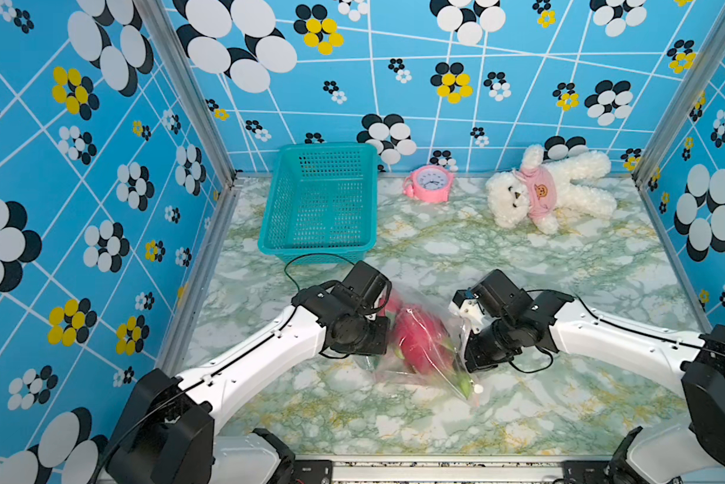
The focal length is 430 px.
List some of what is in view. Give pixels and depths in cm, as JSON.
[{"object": "pink alarm clock", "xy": [429, 183], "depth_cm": 117.8}]
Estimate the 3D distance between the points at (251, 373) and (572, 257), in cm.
81.2
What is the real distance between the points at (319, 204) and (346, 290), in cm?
53.6
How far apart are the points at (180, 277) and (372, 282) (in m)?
0.622
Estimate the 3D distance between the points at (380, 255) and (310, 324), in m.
0.512
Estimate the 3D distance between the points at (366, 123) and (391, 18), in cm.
29.2
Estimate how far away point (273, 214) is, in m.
1.037
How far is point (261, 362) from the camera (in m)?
0.495
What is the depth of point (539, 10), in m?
0.920
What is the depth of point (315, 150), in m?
1.178
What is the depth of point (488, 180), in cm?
112.2
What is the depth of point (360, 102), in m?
1.098
